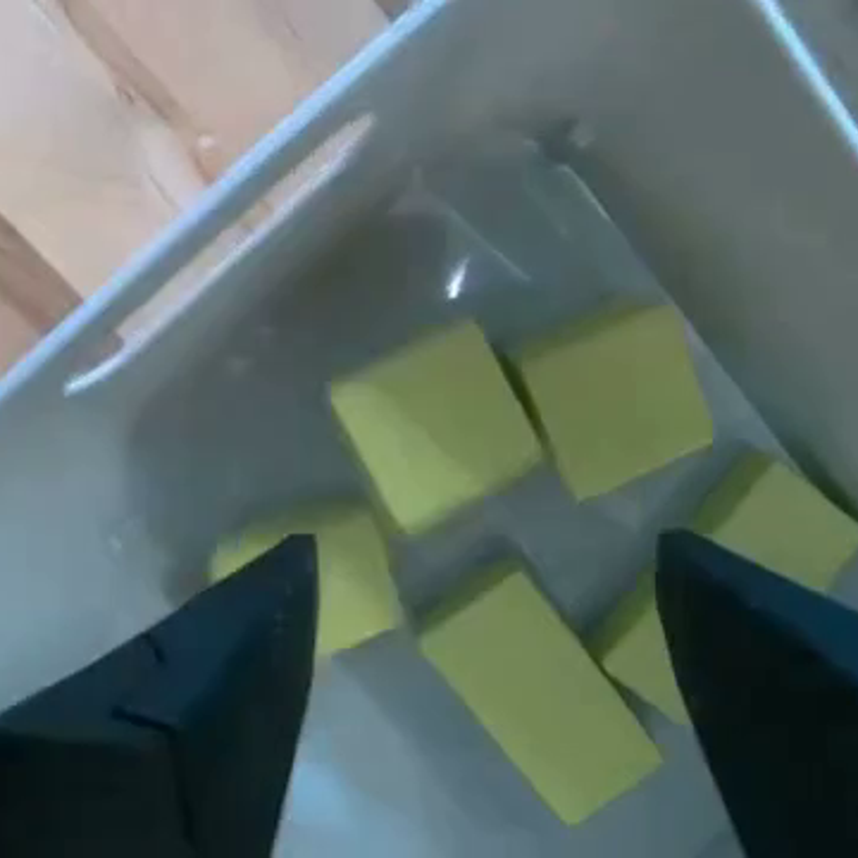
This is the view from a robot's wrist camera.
- Is the yellow-green block at <499, 644> farther from or closer to the camera than the white bin at <718, 177>? State which.
- farther
- quick one: does the white bin at <718, 177> move right or left to get to the yellow-green block at <499, 644>?
- left
- On the screen, to get to the yellow-green block at <499, 644>, which vertical direction does the cube at <611, 384> need to take?
- down
- Is the measured width of the yellow-green block at <499, 644> below 0.46 in?
- no
- with the white bin at <718, 177> as reference, is the cube at <611, 384> up or down in the image
- down
- Does the cube at <611, 384> have to move left or right to be centred horizontally in the picture?
- left
